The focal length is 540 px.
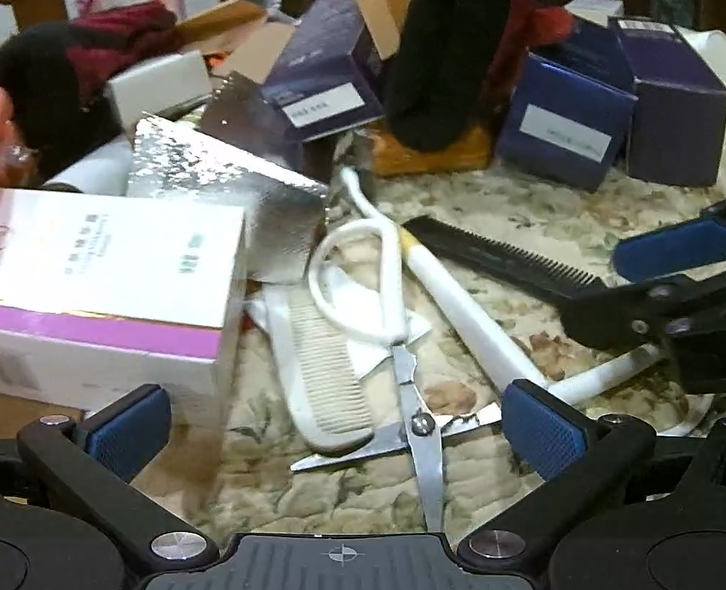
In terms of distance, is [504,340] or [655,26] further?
[655,26]

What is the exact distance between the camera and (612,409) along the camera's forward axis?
166 mm

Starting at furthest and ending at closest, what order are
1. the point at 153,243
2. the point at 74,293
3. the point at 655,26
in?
the point at 655,26
the point at 153,243
the point at 74,293

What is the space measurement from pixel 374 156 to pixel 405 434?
0.178 meters

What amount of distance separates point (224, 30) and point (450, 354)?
0.368 m

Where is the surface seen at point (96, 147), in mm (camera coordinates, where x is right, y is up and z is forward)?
(-159, 86, 287)

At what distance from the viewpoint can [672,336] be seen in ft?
0.442

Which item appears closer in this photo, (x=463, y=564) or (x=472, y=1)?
(x=463, y=564)

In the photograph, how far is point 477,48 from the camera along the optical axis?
230 millimetres

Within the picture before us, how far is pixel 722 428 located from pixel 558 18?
0.749 ft

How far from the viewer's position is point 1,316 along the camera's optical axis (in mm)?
137

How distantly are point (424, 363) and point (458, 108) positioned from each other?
12.7cm

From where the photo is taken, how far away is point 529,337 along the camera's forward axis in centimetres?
19.7

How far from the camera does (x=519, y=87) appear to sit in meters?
0.244

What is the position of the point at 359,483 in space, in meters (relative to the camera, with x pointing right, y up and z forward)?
(-0.001, -0.057, 0.157)

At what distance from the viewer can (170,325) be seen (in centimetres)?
15.0

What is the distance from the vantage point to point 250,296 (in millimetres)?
223

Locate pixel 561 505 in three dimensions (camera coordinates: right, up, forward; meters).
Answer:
(0.028, -0.030, 0.070)

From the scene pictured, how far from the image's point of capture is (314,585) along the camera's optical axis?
5.6 centimetres

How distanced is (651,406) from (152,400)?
0.506ft

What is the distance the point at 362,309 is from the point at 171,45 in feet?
1.049

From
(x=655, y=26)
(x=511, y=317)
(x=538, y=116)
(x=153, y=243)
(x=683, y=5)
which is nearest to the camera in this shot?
(x=153, y=243)

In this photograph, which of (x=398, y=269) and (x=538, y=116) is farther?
(x=538, y=116)
